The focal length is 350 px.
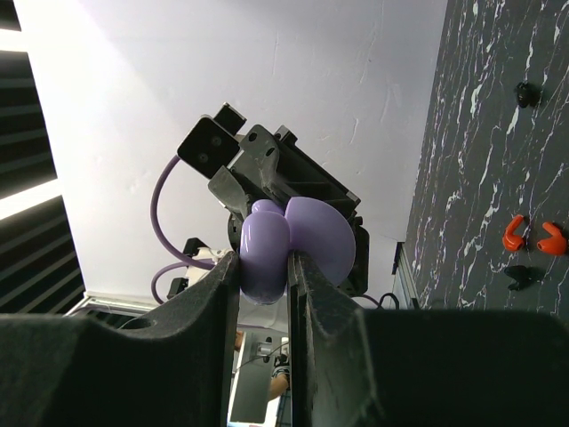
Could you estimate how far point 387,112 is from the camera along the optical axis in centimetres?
74.1

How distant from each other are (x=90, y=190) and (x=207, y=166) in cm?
80.7

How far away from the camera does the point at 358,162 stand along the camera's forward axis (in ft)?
2.61

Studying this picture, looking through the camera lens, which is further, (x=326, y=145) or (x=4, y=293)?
(x=4, y=293)

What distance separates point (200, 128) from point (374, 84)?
1.792 feet

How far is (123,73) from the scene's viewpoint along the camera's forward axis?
803 millimetres

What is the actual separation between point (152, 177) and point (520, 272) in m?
0.83

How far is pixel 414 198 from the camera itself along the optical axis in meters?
0.76

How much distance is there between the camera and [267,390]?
3.807 ft

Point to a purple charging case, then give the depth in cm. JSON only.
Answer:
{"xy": [267, 245], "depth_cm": 13.2}

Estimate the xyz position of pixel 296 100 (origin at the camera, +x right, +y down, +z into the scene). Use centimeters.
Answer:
(2.5, -25.5, 76.3)

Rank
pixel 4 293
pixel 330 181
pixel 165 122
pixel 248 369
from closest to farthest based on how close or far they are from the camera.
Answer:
pixel 330 181 → pixel 165 122 → pixel 248 369 → pixel 4 293

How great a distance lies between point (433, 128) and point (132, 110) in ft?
2.23

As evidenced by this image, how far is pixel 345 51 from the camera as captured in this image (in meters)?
0.71

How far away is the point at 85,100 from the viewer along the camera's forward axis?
0.85m

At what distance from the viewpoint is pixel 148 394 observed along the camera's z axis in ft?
0.16

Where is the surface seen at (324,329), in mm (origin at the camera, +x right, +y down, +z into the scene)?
(7, 20, 62)
